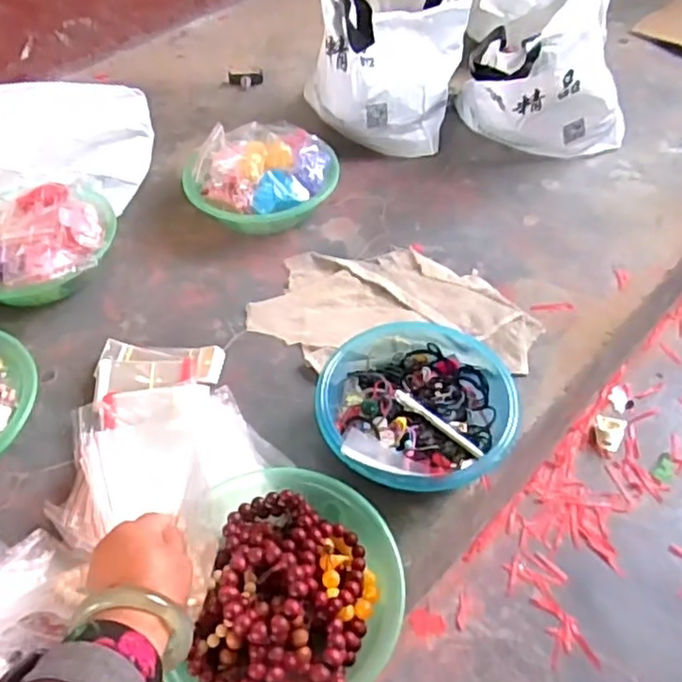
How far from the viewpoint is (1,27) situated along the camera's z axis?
4.099ft

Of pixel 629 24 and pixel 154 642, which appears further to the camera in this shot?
pixel 629 24

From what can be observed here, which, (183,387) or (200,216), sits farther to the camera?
(200,216)

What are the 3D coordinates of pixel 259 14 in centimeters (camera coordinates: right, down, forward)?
(-19.0, -76.3, 155.2)

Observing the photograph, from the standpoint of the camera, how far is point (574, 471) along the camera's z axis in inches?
38.54

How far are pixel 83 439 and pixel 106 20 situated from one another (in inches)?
40.41

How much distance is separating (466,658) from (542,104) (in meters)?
0.838

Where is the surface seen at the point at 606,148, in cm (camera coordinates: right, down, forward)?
(48.5, -35.1, 121.4)

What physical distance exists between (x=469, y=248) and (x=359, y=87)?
34.1 centimetres

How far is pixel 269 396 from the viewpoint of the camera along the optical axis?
2.741 ft

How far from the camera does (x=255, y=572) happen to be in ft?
2.094

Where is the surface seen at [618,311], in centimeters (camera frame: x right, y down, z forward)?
(39.3, -4.2, 94.1)

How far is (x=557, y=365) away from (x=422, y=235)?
318 mm

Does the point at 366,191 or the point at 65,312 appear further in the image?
the point at 366,191

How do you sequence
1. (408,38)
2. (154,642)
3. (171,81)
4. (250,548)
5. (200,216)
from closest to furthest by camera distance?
(154,642), (250,548), (200,216), (408,38), (171,81)

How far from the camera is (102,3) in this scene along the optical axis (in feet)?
4.502

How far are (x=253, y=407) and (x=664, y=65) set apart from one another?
47.48 inches

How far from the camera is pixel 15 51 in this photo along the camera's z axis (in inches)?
50.80

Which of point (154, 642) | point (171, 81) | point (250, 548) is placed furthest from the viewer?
point (171, 81)

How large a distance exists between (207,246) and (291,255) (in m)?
0.134

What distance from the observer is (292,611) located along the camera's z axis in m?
0.578

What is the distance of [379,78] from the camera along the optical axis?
1139mm

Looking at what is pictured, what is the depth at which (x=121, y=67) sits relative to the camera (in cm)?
139.4
